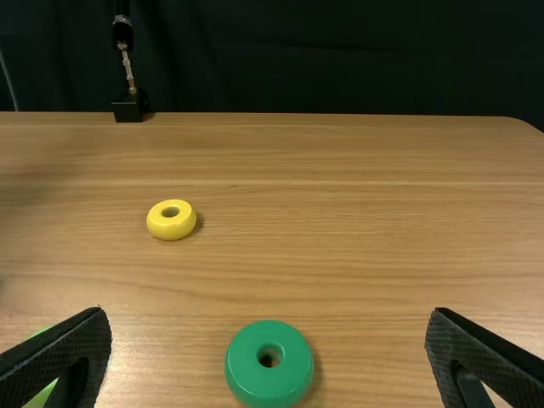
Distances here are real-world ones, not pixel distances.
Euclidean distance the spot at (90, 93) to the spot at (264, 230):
582 mm
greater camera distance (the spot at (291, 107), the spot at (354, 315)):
the spot at (291, 107)
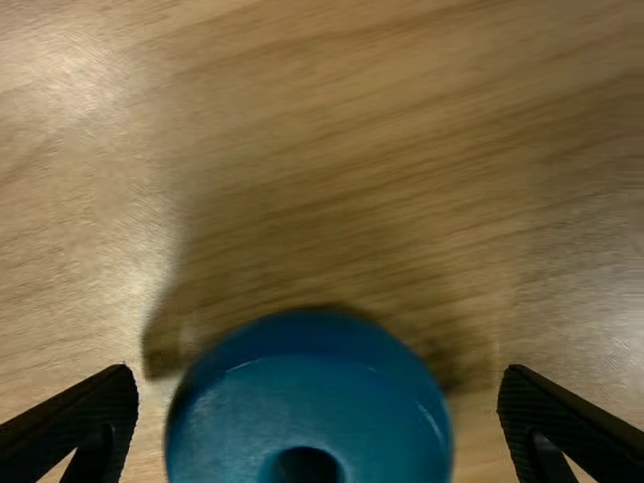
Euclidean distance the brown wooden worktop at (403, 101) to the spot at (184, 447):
87 mm
